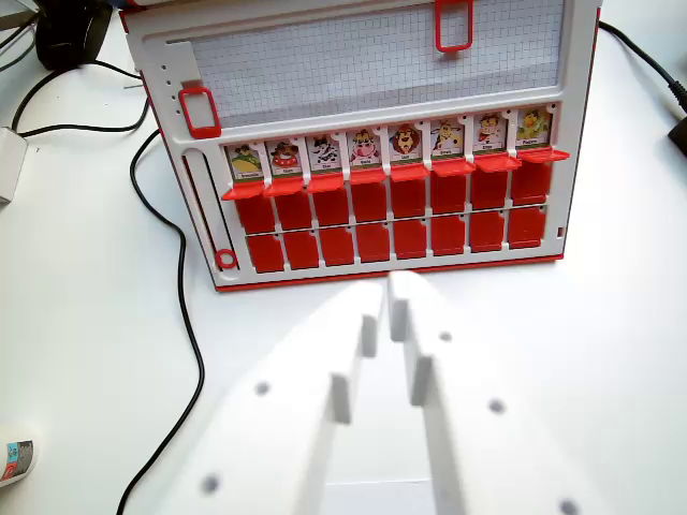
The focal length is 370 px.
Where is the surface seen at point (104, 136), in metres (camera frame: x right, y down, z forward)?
(-0.273, -0.122, 0.425)

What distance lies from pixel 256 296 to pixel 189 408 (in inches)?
3.90

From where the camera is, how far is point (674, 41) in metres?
0.420

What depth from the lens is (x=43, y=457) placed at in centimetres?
28.5

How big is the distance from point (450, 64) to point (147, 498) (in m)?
0.369

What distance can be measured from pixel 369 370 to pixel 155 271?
0.215m

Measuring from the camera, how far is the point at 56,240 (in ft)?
1.215

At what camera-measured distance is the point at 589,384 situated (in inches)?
10.89

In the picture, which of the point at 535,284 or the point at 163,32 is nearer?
the point at 163,32

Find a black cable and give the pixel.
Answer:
[184,311]

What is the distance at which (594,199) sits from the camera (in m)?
0.343

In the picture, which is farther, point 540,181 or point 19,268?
point 19,268

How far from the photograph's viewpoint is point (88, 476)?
0.907ft

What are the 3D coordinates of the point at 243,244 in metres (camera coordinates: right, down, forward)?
(-0.084, 0.000, 0.306)

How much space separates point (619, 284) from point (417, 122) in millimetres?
217

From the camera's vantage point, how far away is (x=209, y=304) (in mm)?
329

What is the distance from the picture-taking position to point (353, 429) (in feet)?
0.920
